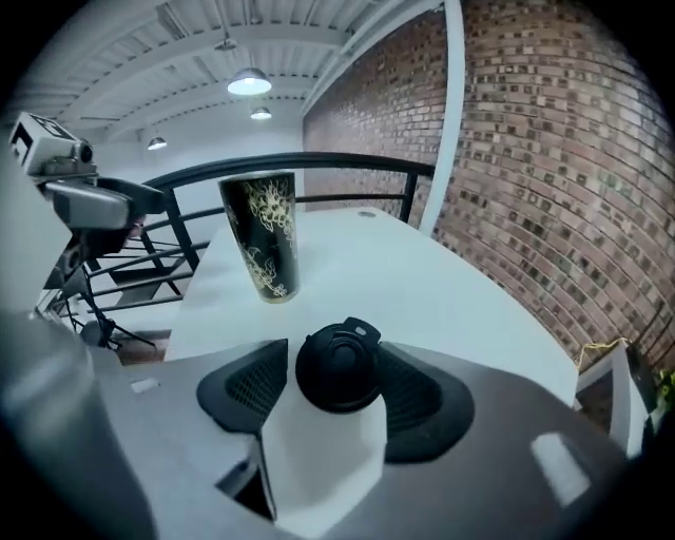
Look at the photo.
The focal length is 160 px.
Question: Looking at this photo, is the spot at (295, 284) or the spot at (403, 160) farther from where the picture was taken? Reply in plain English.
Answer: Between the spot at (295, 284) and the spot at (403, 160), the object deeper in the scene is the spot at (403, 160).

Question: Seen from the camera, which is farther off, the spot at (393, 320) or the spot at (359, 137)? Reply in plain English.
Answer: Of the spot at (393, 320) and the spot at (359, 137), the more remote from the camera is the spot at (359, 137).

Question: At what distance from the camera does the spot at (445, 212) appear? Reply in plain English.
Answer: The depth of the spot at (445, 212) is 88.9cm.

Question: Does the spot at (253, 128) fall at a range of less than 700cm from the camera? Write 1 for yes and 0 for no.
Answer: 1

